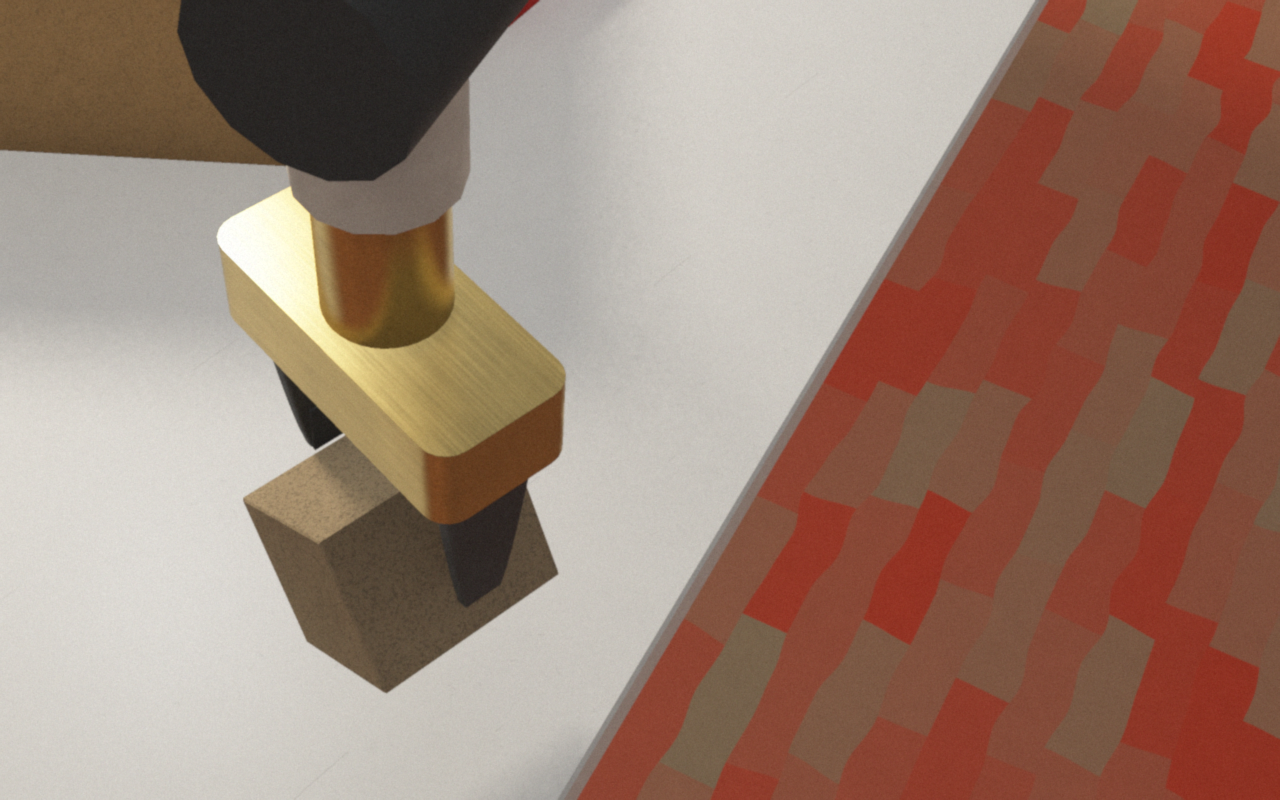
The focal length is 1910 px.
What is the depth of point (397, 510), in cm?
71.5
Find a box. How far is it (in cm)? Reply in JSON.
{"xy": [377, 566], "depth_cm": 71.5}
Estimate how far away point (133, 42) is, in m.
0.96
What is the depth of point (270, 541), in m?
0.74
